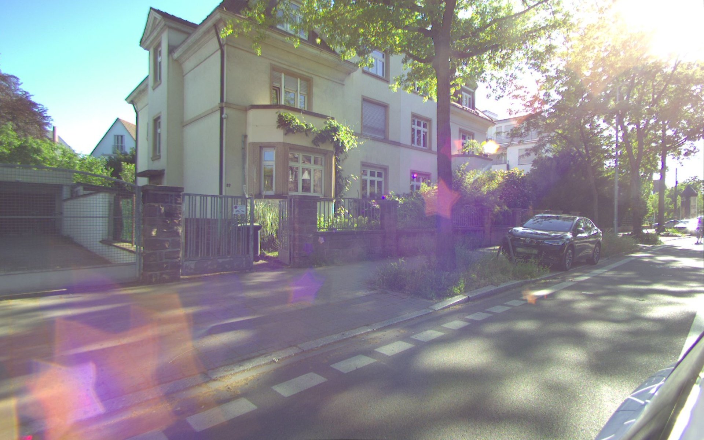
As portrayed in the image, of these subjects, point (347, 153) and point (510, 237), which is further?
point (347, 153)

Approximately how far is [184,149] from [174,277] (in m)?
10.6

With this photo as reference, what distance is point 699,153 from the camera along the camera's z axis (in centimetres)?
3153

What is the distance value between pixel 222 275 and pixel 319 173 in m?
9.13

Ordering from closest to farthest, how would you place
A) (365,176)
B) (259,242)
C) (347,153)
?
(259,242), (347,153), (365,176)

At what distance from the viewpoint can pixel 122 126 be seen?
53093 millimetres

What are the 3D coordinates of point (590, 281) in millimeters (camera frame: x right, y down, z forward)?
(5746, 1497, 8606)

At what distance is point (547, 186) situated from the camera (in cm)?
2658

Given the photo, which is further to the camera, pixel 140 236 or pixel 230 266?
pixel 230 266

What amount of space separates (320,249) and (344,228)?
1855 millimetres

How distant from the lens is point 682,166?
39625 millimetres

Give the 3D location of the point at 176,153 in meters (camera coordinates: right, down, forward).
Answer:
(-7.53, -2.64, 16.03)

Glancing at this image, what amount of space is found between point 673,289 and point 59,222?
973 inches

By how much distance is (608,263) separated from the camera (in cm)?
1222

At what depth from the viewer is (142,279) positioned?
699 cm

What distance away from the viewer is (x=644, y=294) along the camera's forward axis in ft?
23.9

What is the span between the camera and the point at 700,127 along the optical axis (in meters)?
29.0

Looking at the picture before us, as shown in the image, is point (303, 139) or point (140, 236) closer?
point (140, 236)

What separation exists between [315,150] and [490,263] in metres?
8.15

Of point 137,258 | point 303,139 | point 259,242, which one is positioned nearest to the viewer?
point 137,258

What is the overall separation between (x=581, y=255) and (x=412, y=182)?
10026 mm

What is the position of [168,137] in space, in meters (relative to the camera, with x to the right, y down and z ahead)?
(-7.79, -3.28, 15.83)

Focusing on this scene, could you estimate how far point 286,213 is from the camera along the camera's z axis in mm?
9656
